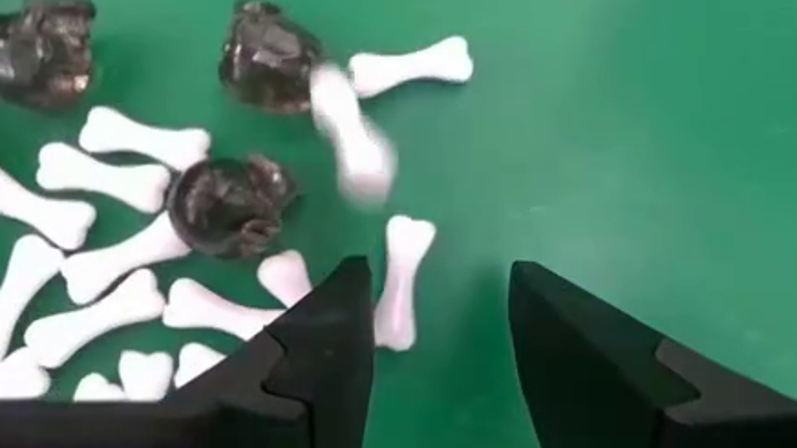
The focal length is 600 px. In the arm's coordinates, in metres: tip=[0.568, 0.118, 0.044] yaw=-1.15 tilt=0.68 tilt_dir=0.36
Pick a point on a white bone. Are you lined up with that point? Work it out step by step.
White bone: pixel (401, 282)
Going straight down, the gripper lands at: (440, 289)
Gap right in the picture ≈ -0.009 m
Gap up in the picture ≈ 0.001 m
Picture right, in the arm's axes = (cos(yaw), sin(yaw)) = (cos(-1.15), sin(-1.15)) = (0.408, -0.913)
Picture up, in the arm's axes = (-sin(yaw), cos(yaw)) = (0.913, 0.408)
Move = gap right · picture right + gap up · picture up = -0.009 · (0.408, -0.913) + 0.001 · (0.913, 0.408) = (-0.003, 0.009) m
Goal = tip + move = (0.568, 0.118) + (-0.003, 0.009) = (0.565, 0.127) m
Length of the move = √((-0.003)² + 0.009²) = 0.009 m
Lined up (within 0.02 m)? 0.009 < 0.02, so yes
